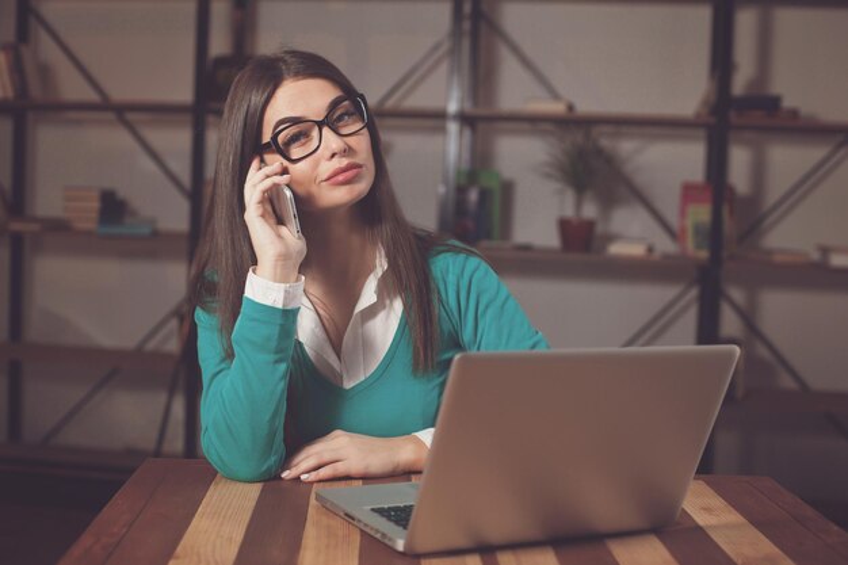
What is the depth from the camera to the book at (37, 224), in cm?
376.2
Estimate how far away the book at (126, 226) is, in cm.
370.3
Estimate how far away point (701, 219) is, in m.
3.490
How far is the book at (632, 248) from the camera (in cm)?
352.3
